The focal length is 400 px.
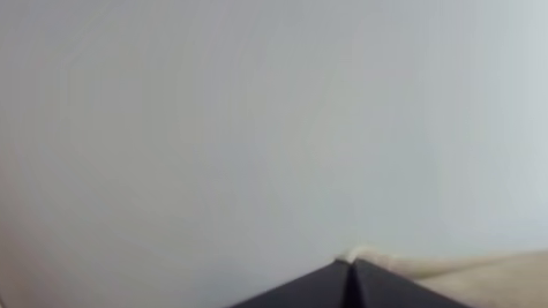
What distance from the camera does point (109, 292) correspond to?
0.670 meters

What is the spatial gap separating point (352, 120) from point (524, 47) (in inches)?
14.27

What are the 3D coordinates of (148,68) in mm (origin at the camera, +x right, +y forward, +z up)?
(-202, 600, 133)

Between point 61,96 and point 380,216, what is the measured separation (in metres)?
0.584

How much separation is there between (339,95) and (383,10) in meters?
0.157

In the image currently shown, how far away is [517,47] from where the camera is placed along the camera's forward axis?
61.3cm

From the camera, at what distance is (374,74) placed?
616 mm

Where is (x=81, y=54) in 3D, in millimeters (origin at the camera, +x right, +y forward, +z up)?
(-324, 591, 162)

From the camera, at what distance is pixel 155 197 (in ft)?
2.091

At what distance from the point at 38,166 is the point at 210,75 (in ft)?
1.156

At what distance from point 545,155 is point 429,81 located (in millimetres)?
301

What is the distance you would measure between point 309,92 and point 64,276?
1.859 feet

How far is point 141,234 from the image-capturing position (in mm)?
649

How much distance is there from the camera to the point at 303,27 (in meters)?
0.598

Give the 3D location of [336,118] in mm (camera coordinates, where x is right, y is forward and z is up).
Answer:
(98, 626, 57)

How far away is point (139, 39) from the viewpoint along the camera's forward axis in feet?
1.941

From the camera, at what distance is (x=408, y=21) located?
0.601m

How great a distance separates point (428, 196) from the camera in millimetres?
657
